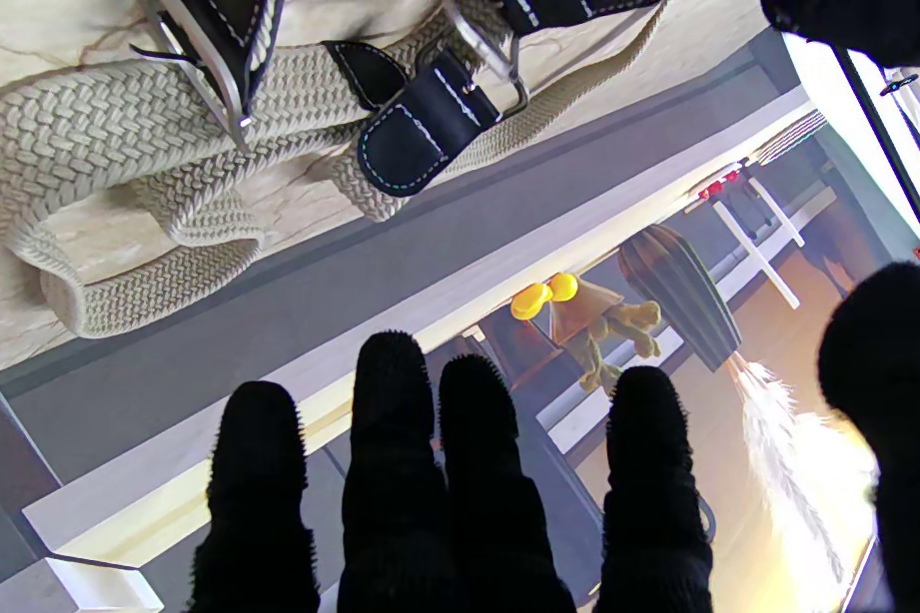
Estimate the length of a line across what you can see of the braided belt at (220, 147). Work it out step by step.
Real span ≈ 13.0 cm
Endpoints: (1, 238), (354, 92)
Span in pixels = sqrt((354 - 1)^2 + (238 - 92)^2) = 382 px
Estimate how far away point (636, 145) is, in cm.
73.1
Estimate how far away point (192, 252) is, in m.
0.334
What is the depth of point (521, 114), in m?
0.448
